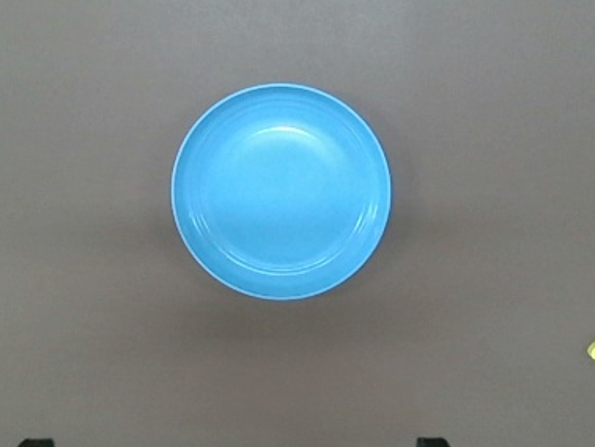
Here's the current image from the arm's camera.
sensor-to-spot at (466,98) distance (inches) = 21.9
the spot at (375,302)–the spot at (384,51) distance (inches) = 9.3
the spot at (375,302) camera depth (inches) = 23.5
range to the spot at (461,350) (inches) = 23.9
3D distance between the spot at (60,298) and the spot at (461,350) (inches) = 15.7
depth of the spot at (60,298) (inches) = 23.3
